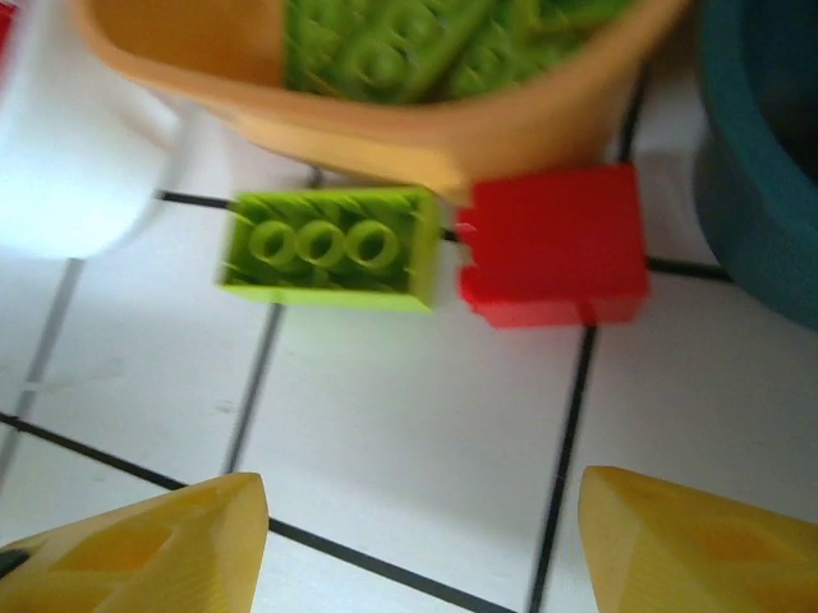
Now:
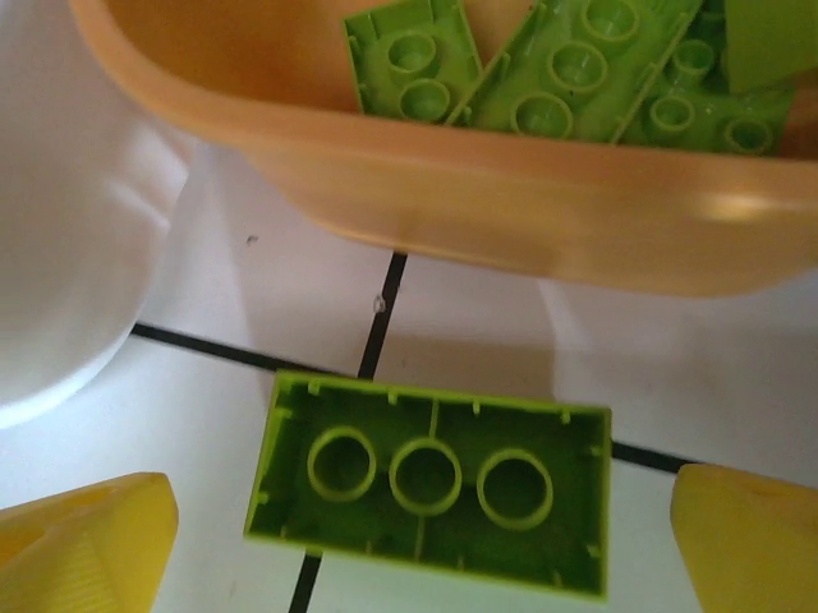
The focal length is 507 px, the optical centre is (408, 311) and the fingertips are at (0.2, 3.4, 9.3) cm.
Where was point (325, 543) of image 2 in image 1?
[262, 286]
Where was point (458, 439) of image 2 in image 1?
[345, 224]
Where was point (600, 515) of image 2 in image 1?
[413, 250]
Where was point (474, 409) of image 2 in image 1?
[346, 199]
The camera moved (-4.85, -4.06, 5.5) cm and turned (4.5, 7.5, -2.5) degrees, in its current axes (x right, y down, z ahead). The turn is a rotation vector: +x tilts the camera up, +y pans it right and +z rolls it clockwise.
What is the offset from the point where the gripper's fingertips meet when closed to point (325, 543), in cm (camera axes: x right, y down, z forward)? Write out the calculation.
Match in image 1: (262, 286)
Lens distortion: small
With the camera's turn undone = (262, 286) rotated by (-4.5, -7.5, 2.5) degrees = (188, 318)
Shift in y = 318 - 543 = -225 px
Pixels from centre = 318 - 311 = 7 px
Depth = (focal length * move down - pixels from centre * move ahead) / shift = (507 * (-4.06) - 7 * 5.5) / (-225) = (-2058.42 - 38.5) / (-225) = -2096.92 / (-225) = 9.3 cm
Right of the camera = (x - centre x) * depth / focal length = (325 - 408) * 9.3 / 507 = -1.5 cm
Down from the camera = (y - centre y) * depth / focal length = (543 - 311) * 9.3 / 507 = 4.3 cm
Offset = (right, down, depth) - fingertips = (-1.5, 4.3, 9.3) - (0.2, 3.4, 9.3) = (-1.7, 0.9, 0.0) cm
Between the fingers? yes
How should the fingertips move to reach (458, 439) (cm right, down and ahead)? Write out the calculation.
Match in image 1: (345, 224)
Lens distortion: small
With the camera's turn undone = (345, 224) rotated by (-4.5, -7.5, 2.5) degrees = (280, 259)
Shift in y = 259 - 439 = -180 px
Pixels from centre = 259 - 311 = -52 px
Depth = (focal length * move down - pixels from centre * move ahead) / shift = (507 * (-4.06) - (-52) * 5.5) / (-180) = (-2058.42 - (-286)) / (-180) = -1772.42 / (-180) = 9.8 cm
Right of the camera = (x - centre x) * depth / focal length = (458 - 408) * 9.8 / 507 = 1.0 cm
Down from the camera = (y - centre y) * depth / focal length = (439 - 311) * 9.8 / 507 = 2.5 cm
Offset = (right, down, depth) - fingertips = (1.0, 2.5, 9.8) - (0.2, 3.4, 9.3) = (0.8, -0.9, 0.5) cm
Between the fingers? maybe
